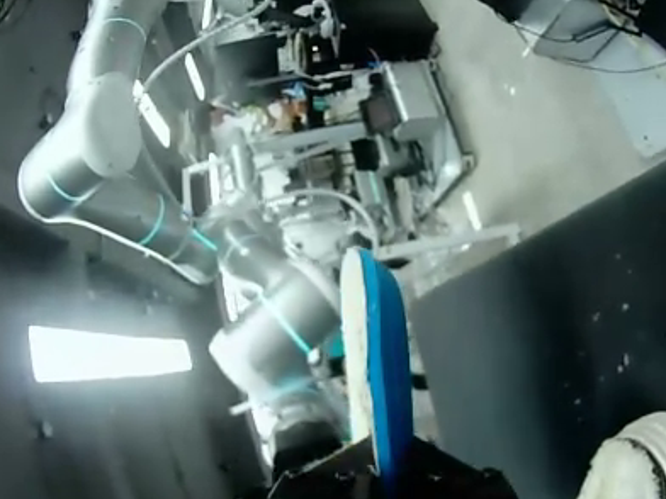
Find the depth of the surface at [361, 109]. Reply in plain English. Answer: The camera is 1.92m from the surface at [361, 109].
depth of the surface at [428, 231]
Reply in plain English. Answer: Roughly 2.59m.
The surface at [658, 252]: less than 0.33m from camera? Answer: Yes
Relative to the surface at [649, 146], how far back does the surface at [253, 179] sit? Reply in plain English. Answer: It's 1.20m deeper.
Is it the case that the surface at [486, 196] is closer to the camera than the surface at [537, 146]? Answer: No
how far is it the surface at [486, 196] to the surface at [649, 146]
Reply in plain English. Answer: Just about 1.05m.
